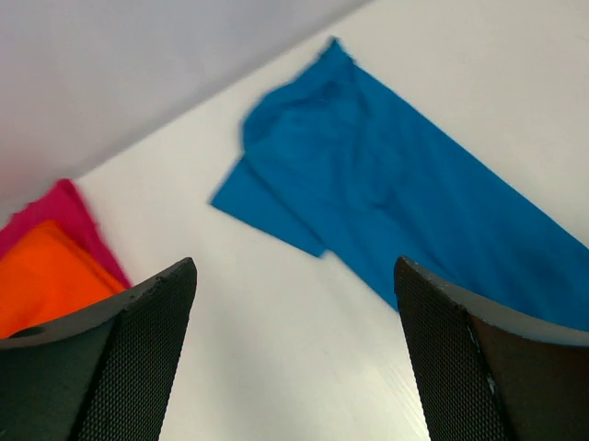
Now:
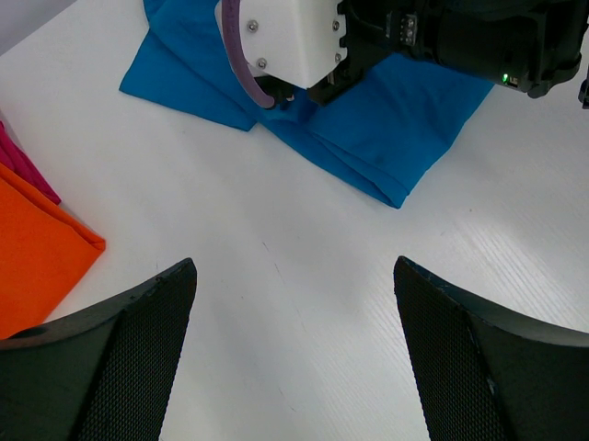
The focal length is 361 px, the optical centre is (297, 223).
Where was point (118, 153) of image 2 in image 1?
[200, 260]
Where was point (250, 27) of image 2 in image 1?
moved
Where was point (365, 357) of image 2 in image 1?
out of view
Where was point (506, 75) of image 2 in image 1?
moved
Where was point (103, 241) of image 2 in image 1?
hidden
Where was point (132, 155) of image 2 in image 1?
[213, 263]
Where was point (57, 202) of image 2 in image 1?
hidden
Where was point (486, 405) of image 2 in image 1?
on the gripper
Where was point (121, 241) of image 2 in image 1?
[193, 341]
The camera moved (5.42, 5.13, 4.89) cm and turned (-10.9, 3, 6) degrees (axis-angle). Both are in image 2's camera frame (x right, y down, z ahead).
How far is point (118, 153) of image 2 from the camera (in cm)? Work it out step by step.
Match in image 1: (200, 260)
Lens distortion: small
Corrected for the turn = (200, 260) rotated by (10.9, -3, -6) degrees = (181, 202)
Parallax in x = 181 - 118 = 63 px
Pixels from centre = 181 - 297 = -116 px
Depth = (focal length × move right - pixels from centre × move ahead) / parallax = (361 × 5.42 - (-116) × 4.89) / 63 = (1956.62 - (-567.24)) / 63 = 2523.86 / 63 = 40.1 cm
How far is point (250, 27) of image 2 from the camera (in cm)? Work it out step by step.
Match in image 1: it moved, so can't triangulate
Estimated depth ≈ 19.4 cm
